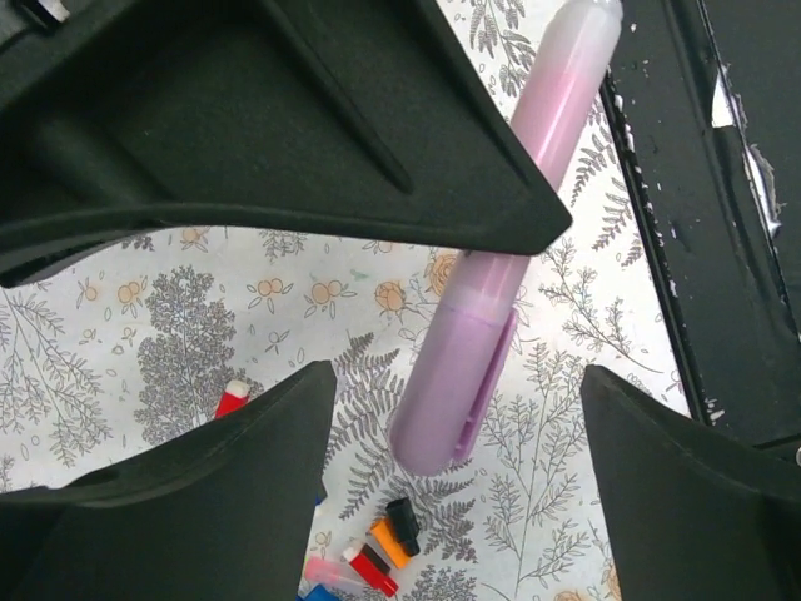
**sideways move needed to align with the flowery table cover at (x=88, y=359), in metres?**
left 0.249 metres

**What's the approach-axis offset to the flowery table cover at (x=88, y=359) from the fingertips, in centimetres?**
~11.7 centimetres

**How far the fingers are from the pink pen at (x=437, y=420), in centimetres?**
~2.9 centimetres

